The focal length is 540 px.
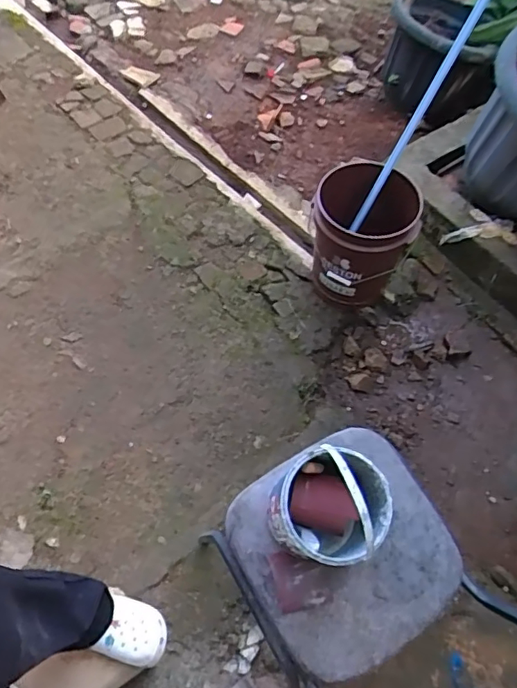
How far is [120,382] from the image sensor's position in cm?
165.6

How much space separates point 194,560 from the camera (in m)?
1.402

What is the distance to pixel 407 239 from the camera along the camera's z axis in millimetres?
1493

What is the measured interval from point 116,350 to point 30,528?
22.34 inches

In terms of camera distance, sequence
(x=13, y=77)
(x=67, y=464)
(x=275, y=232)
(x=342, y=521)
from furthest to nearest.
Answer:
(x=13, y=77) > (x=275, y=232) > (x=67, y=464) > (x=342, y=521)

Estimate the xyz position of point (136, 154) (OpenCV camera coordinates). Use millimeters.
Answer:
(-482, -750, 2117)

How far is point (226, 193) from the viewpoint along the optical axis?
6.653ft

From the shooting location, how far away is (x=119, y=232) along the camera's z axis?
190.6 centimetres

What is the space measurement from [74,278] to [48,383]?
0.392 m

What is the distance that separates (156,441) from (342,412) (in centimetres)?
56.9

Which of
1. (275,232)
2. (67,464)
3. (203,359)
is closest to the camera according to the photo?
(67,464)

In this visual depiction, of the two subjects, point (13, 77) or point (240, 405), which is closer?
point (240, 405)

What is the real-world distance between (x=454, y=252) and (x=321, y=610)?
128.6 centimetres

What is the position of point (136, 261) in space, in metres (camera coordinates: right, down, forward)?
(-0.421, -0.287, 1.861)

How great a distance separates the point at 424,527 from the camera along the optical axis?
1066mm

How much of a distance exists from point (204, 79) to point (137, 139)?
0.564 metres

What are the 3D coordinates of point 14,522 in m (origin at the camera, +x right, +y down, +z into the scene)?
(-0.655, 0.482, 1.446)

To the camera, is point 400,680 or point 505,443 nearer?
point 400,680

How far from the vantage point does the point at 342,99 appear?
238.1 cm

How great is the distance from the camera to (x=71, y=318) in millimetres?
1760

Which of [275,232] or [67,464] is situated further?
[275,232]

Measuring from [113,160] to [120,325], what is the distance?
0.763 meters

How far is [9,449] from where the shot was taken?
5.124 feet
